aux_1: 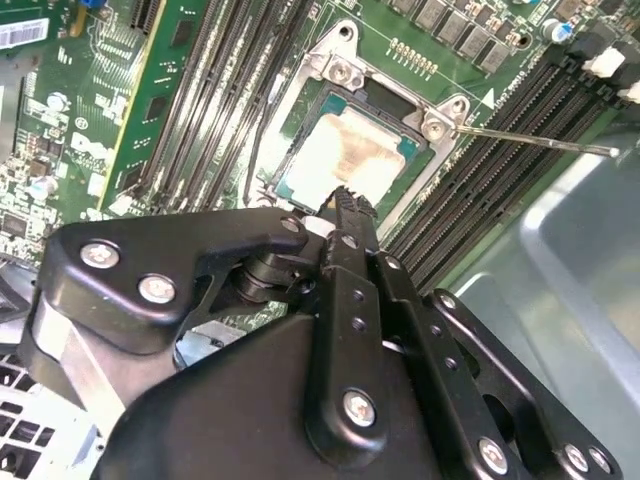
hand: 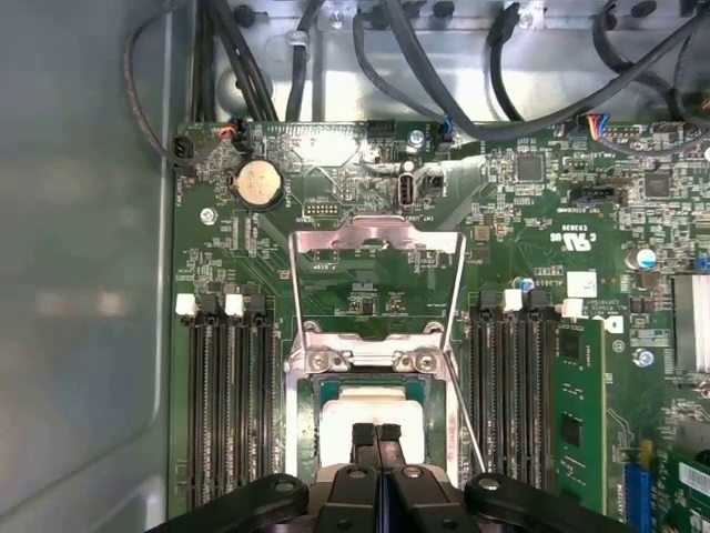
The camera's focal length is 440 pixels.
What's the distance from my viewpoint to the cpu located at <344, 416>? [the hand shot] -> 18.3 cm
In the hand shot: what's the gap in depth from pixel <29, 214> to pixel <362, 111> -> 10.3 cm
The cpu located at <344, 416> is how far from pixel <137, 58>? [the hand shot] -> 16.6 cm
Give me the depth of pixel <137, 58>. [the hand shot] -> 17.1 cm
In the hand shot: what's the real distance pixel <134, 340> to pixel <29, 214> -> 7.2 cm
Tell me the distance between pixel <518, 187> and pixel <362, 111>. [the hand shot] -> 8.3 cm
